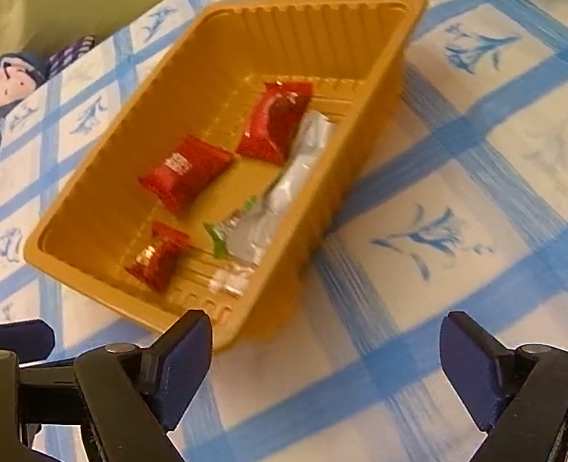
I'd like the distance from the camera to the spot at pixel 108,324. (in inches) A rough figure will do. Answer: ~16 inches
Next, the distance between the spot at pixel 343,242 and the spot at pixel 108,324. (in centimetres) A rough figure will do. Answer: ~18 centimetres
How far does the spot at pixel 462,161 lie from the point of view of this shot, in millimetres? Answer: ~338 millimetres
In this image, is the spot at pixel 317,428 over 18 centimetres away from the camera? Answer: Yes
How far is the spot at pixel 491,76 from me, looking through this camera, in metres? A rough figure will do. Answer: ~0.36 metres
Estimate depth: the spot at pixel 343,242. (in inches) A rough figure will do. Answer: ~14 inches
